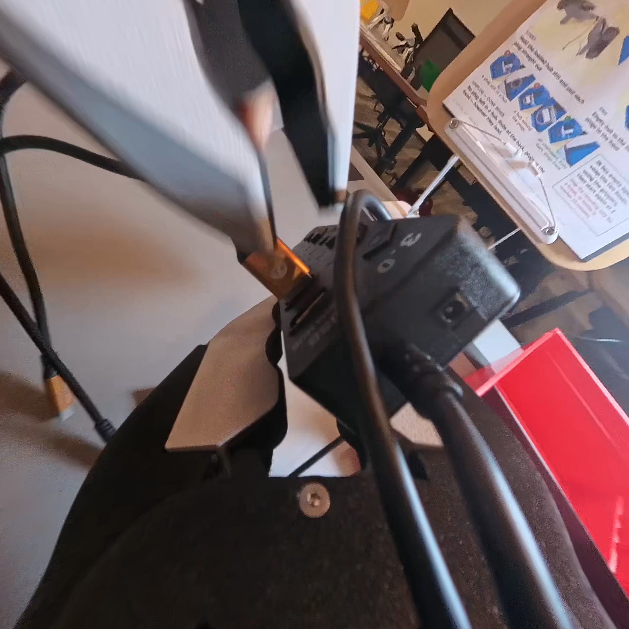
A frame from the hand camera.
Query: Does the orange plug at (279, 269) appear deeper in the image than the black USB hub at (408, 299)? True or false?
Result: True.
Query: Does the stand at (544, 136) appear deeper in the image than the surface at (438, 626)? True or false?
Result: True.
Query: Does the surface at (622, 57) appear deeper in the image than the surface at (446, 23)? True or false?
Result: False.
